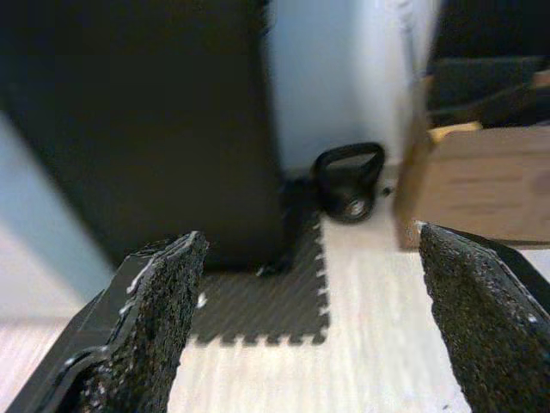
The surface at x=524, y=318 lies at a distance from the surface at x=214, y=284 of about 884 mm.
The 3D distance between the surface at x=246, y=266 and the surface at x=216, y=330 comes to 171 mm.
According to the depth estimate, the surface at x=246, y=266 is 901 mm from the camera.
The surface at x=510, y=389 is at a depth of 69 mm.
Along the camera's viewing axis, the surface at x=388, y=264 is 918 mm out.
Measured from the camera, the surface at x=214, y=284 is 901 mm away.
